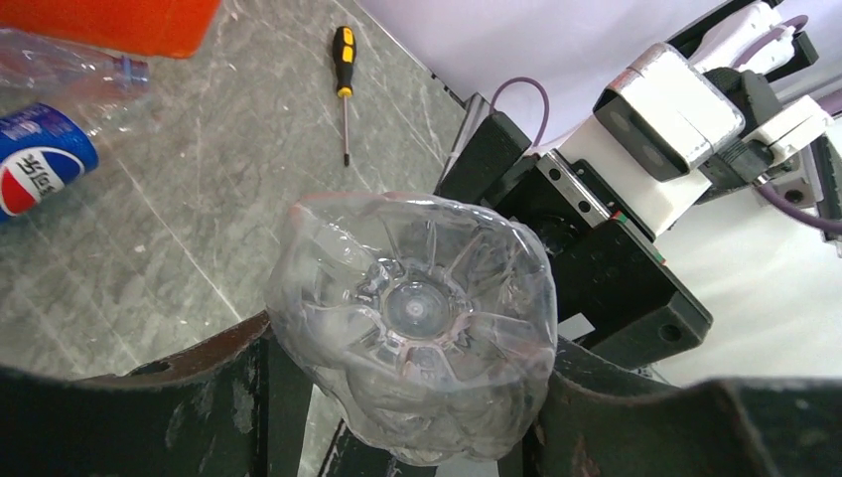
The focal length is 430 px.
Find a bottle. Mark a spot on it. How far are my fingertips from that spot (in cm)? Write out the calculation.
Where the fingertips would meet: at (402, 291), depth ≈ 14.9 cm
Bottle: at (69, 129), depth ≈ 28.6 cm
Forward = object depth − fingertip depth = 28.6 − 14.9 = 13.7 cm
Right of the fingertips ≈ -23.1 cm
Down from the fingertips ≈ -9.3 cm
Straight-line distance = √(forward² + right² + down²) = √(13.7² + (-23.1)² + (-9.3)²) = 28.4 cm
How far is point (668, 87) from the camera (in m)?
0.153
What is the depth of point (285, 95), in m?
0.488
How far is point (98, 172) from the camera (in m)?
0.342
